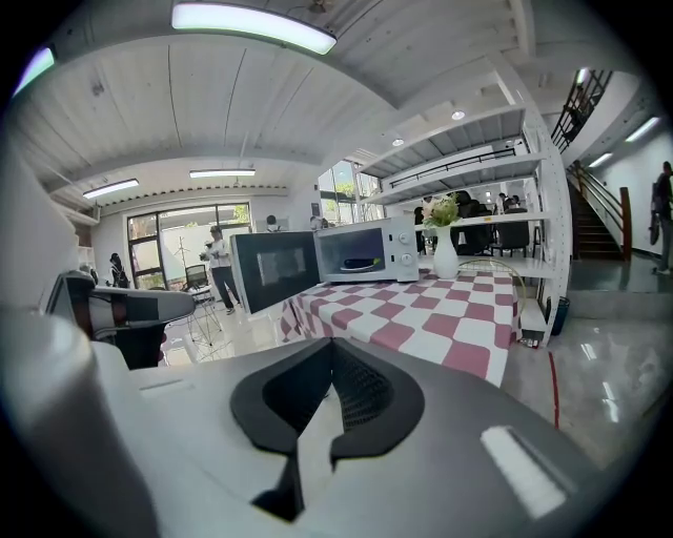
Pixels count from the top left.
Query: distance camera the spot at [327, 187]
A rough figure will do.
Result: Looks like 199 in.
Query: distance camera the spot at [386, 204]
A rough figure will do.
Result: Looks like 83 in.
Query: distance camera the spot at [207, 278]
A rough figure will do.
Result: Looks like 115 in.
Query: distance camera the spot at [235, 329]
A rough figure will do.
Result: Looks like 76 in.
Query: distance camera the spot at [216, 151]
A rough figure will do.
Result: Looks like 75 in.
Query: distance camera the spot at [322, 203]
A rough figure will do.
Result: Looks like 194 in.
